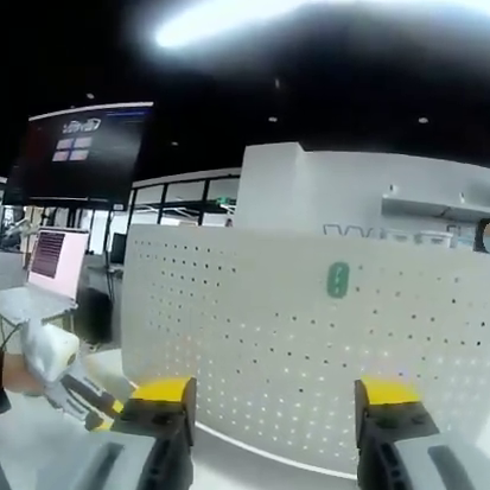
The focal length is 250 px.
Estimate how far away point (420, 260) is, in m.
0.27
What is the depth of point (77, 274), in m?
0.61
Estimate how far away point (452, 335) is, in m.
0.24
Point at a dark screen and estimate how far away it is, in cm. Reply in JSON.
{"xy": [84, 156], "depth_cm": 55.4}
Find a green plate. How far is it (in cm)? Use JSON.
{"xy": [336, 280], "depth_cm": 30.8}
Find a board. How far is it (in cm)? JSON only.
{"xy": [412, 363], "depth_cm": 26.2}
